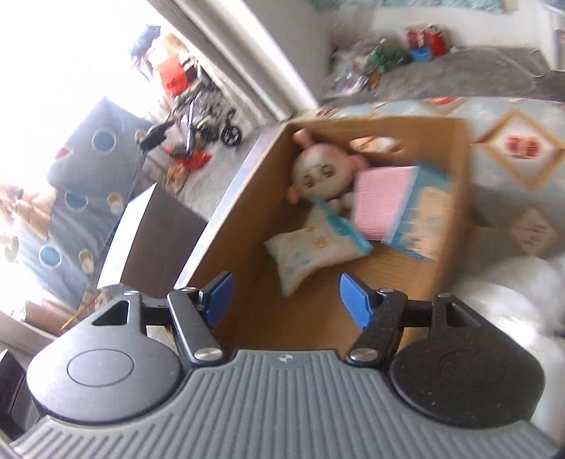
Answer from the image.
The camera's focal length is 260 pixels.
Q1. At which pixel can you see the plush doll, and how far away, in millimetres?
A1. (x=318, y=173), 400 millimeters

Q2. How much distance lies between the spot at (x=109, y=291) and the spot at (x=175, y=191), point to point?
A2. 1170 millimeters

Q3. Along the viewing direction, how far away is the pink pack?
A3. 337 millimeters

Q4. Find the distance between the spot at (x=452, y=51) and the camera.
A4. 1260 millimeters

